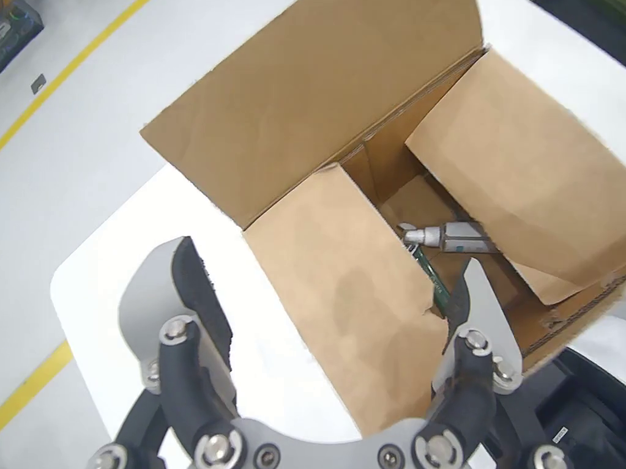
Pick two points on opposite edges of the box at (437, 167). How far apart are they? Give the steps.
Real span ≈ 31.4 cm
Edges: (277, 292), (539, 89)
Span in the image = √((539 - 277)² + (292 - 89)²) = 331 px
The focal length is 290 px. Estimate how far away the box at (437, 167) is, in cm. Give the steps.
Depth = focal length · real span / span in the image = 290 · 31.4 / 331 = 27.5 cm
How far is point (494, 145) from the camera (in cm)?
28.5
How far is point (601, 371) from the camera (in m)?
0.567
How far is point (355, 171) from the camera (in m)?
0.325
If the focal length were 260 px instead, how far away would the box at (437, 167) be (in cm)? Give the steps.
Depth = focal length · real span / span in the image = 260 · 31.4 / 331 = 24.7 cm
